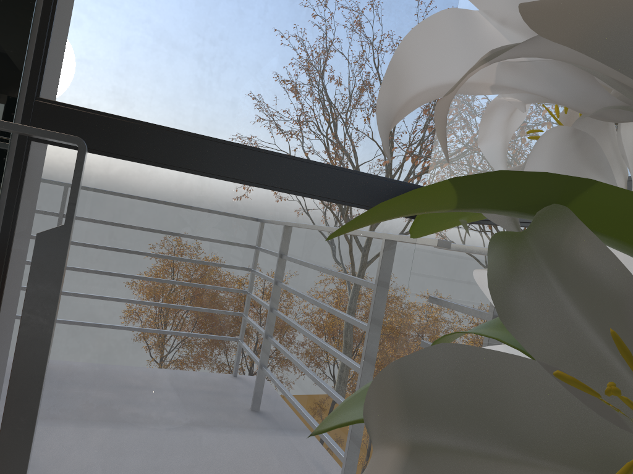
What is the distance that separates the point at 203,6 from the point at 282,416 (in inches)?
189

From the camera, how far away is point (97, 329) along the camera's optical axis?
331 cm

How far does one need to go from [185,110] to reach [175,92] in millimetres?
146

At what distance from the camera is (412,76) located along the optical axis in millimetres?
284

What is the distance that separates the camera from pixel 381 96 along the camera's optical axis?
277 millimetres

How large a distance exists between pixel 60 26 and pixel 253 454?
4.96 meters

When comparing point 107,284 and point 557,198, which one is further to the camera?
point 107,284

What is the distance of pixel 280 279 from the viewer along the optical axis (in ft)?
23.3

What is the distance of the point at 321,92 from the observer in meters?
21.6

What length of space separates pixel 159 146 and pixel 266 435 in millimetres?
5690

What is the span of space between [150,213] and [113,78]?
877 mm

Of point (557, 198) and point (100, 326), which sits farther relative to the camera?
point (100, 326)

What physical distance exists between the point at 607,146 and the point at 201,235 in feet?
11.8

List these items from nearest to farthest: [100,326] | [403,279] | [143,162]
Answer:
[143,162] → [403,279] → [100,326]

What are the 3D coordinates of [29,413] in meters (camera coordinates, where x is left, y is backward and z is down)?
(0.47, -0.90, 0.30)

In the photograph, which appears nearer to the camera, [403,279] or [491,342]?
[403,279]

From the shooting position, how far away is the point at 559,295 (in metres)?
0.20

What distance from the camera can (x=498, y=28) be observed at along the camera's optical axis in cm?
27

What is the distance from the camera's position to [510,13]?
258mm

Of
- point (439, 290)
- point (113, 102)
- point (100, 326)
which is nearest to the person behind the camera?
point (113, 102)

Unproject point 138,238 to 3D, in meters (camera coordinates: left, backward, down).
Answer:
(1.14, -3.50, 0.04)

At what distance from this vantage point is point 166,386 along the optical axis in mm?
6771

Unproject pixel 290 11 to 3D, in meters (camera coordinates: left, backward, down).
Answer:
(0.18, -3.87, -1.56)
